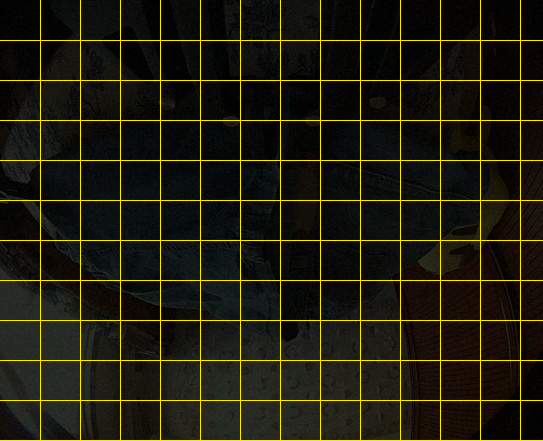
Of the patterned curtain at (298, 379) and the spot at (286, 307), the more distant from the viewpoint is the patterned curtain at (298, 379).
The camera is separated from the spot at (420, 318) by 730 millimeters.
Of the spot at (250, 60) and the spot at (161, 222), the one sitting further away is the spot at (161, 222).
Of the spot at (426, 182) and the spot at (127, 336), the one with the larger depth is the spot at (127, 336).
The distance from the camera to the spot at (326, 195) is 138 millimeters.
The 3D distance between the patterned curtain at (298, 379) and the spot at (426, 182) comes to 1987 millimeters.
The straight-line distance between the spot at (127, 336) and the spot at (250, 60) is 1993 millimeters.
